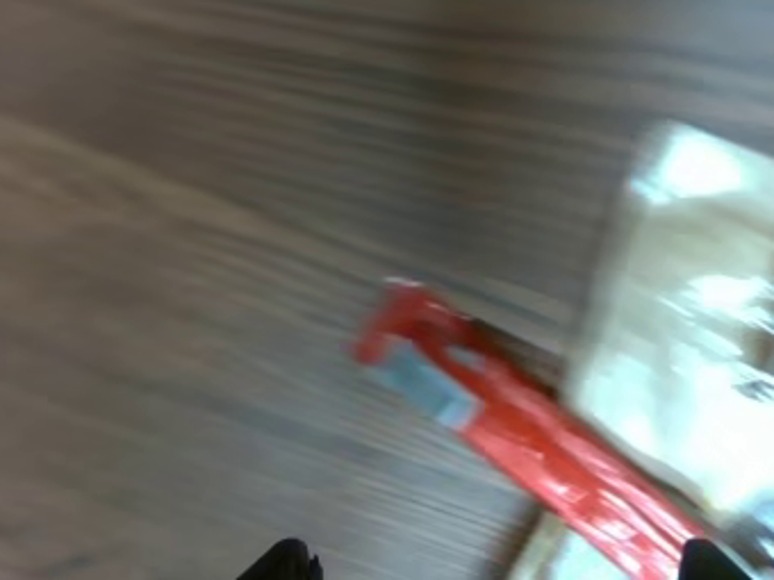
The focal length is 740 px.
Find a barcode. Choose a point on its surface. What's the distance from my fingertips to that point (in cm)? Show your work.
Where the fingertips would meet: pixel (481, 578), depth ≈ 9.5 cm
Barcode: pixel (406, 371), depth ≈ 23.6 cm
Ahead = object depth - fingertip depth = 23.6 - 9.5 = 14.1 cm
Right of the fingertips ≈ -2.5 cm
Down from the fingertips ≈ -1.6 cm
Total distance = √(ahead² + right² + down²) = √(14.1² + (-2.5)² + (-1.6)²) = 14.4 cm
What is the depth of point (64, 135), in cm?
21.8
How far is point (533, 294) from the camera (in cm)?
22.6
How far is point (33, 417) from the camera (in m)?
0.261
